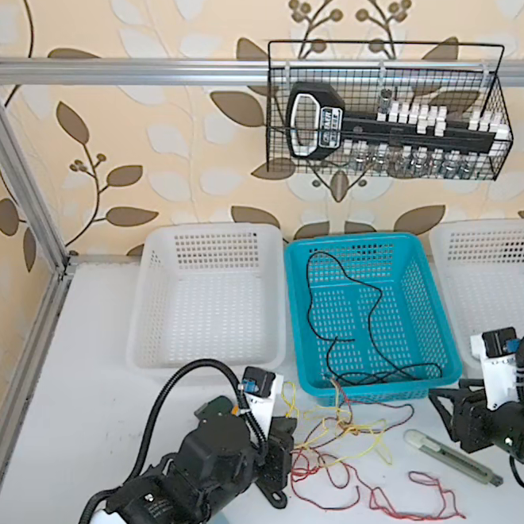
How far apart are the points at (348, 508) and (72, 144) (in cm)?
79.3
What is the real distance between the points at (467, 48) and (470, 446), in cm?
61.9
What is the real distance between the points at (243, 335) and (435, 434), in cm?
39.5
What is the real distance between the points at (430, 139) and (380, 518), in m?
0.558
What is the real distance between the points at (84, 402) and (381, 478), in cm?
52.4
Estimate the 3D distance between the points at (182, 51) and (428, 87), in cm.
39.5
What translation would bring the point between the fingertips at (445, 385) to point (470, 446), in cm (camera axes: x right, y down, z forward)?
0.7, 6.2, -9.1
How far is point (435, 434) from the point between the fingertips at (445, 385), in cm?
21.0
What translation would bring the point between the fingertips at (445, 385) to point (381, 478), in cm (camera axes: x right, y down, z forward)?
-6.7, 16.3, 14.1
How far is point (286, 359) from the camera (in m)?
0.942
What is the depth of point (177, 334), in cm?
110.5
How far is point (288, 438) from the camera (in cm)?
70.1
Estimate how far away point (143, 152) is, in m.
1.061
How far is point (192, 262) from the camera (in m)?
1.179
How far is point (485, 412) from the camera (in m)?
0.681
